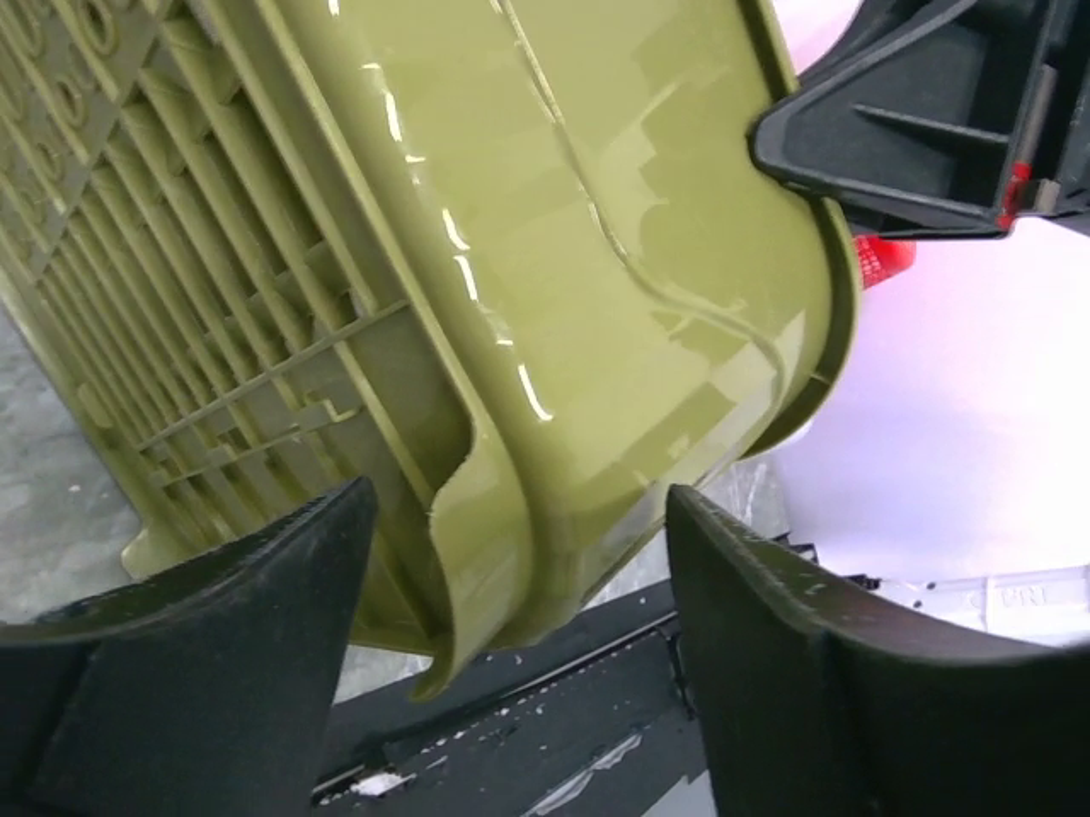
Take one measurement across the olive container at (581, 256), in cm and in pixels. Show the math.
Real size ≈ 30.2 cm
Opposite edges: (33, 349), (849, 349)
Size in the image = 849 − 33 = 816 px
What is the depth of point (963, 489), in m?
0.753
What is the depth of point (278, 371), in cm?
15.5
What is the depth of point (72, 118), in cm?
16.6
